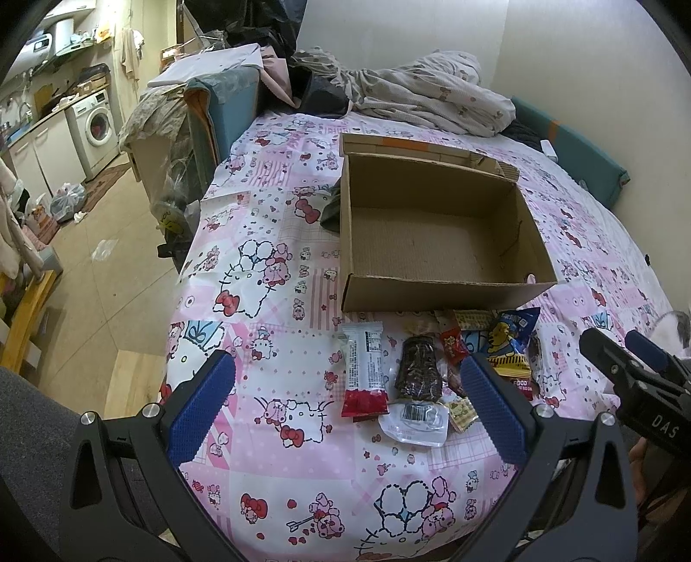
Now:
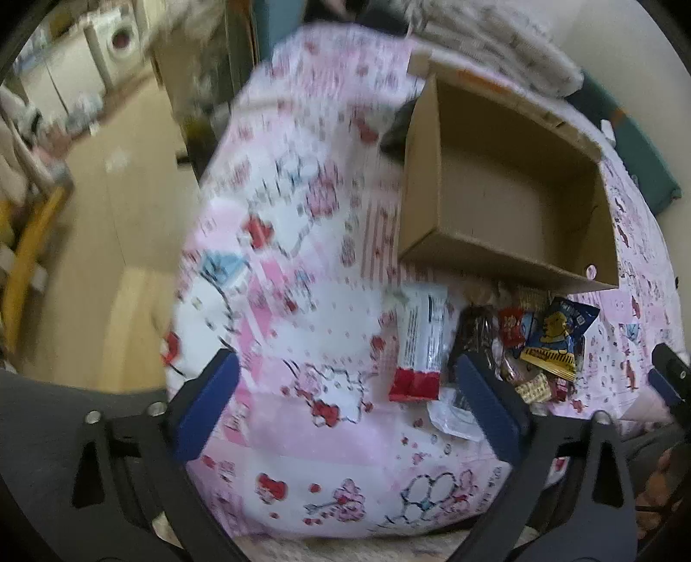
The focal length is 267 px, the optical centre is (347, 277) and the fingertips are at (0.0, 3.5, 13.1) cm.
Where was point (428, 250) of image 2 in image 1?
[360, 296]
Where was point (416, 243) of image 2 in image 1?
[345, 290]
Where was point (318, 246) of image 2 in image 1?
[274, 308]
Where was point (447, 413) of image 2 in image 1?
[399, 425]
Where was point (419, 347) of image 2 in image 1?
[360, 371]
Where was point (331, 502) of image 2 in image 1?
[309, 517]
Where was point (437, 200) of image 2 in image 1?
[349, 254]
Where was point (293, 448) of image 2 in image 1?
[268, 468]
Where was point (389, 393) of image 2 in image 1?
[341, 412]
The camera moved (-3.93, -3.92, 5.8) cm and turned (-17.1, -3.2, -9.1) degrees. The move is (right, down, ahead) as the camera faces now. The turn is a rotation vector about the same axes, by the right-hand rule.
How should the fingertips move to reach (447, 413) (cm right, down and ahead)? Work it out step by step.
In image 1: (399, 425)
Lens distortion: noticeable, but triangulation still works here
Corrected for the turn = (399, 425) rotated by (17.1, 3.2, 9.1) degrees = (392, 341)
Shift in y = 341 - 413 = -72 px
Pixels from centre = 341 - 277 = 64 px
Depth = (focal length * move down - pixels from centre * move ahead) / shift = (267 * (-3.92) - 64 * 5.8) / (-72) = (-1046.64 - 371.2) / (-72) = -1417.84 / (-72) = 19.7 cm
Right of the camera ~ 8.6 cm
Down from the camera ~ 11.8 cm
From the fingertips = (right, down, depth) - fingertips = (8.6, 11.8, 19.7) - (0.0, 3.5, 13.1) = (8.6, 8.3, 6.6) cm
Between the fingers? no
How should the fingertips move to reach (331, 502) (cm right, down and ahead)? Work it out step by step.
In image 1: (309, 517)
Lens distortion: noticeable, but triangulation still works here
Corrected for the turn = (309, 517) rotated by (17.1, 3.2, 9.1) degrees = (305, 394)
Shift in y = 394 - 502 = -108 px
Pixels from centre = 394 - 277 = 117 px
Depth = (focal length * move down - pixels from centre * move ahead) / shift = (267 * (-3.92) - 117 * 5.8) / (-108) = (-1046.64 - 678.6) / (-108) = -1725.24 / (-108) = 16.0 cm
Right of the camera ~ -1.3 cm
Down from the camera ~ 18.5 cm
From the fingertips = (right, down, depth) - fingertips = (-1.3, 18.5, 16.0) - (0.0, 3.5, 13.1) = (-1.3, 15.0, 2.9) cm
Between the fingers? no
